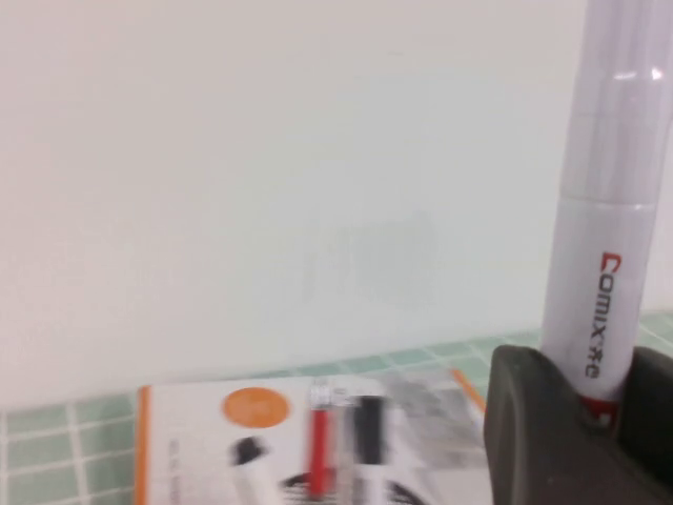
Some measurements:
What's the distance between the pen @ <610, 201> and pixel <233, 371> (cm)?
49.8 centimeters
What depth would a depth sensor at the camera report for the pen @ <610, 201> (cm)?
9.5 centimeters
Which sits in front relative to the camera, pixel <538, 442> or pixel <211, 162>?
pixel <538, 442>
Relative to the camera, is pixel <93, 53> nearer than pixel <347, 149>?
yes
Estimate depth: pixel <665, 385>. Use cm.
9.9 centimeters
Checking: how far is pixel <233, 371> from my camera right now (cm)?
56.5 centimeters
